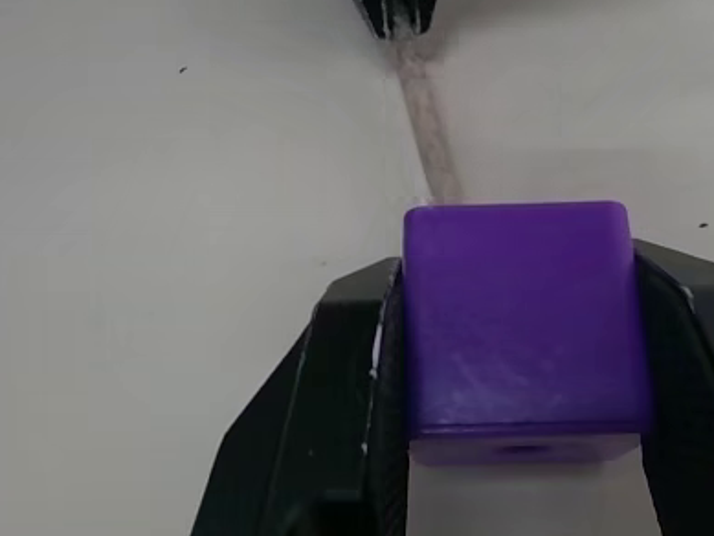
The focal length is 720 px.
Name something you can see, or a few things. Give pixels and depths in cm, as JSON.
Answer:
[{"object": "purple block", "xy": [522, 320], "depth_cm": 8.1}]

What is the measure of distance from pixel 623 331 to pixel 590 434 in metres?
0.01

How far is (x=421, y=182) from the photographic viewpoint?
122mm

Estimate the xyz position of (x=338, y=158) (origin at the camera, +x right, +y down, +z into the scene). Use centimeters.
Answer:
(-0.3, -1.9, 12.7)

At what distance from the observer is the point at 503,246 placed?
8.5cm

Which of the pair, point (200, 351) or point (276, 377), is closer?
point (276, 377)

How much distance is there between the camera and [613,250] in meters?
0.08

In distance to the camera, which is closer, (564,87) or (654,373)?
(654,373)

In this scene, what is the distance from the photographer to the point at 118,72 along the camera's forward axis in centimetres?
14.3

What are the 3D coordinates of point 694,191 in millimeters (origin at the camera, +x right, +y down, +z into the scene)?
(57, -13, 116)

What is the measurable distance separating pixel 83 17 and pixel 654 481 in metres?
0.14

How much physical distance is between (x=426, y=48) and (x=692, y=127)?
5.1 cm

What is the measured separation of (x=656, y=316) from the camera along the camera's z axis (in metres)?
0.08

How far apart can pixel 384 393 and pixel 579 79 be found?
82 mm

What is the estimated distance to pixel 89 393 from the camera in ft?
0.38

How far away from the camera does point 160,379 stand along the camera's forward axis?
11.6 centimetres

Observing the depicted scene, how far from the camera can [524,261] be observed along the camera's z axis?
3.31 inches
